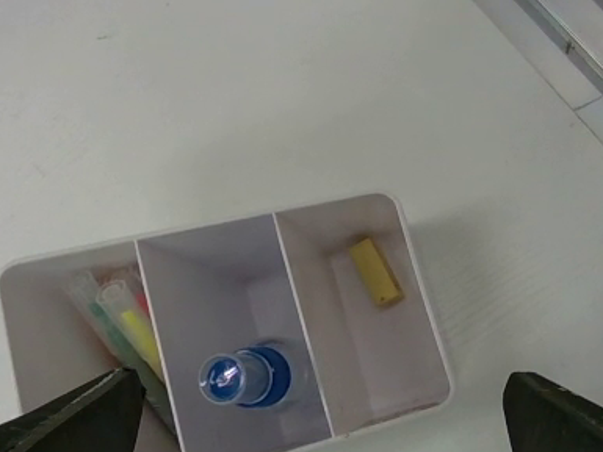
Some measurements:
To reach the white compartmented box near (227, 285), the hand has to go left.
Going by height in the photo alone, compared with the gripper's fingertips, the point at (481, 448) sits lower.
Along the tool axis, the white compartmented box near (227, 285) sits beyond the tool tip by 12.9 centimeters.
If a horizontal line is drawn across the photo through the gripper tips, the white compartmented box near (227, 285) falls above it.
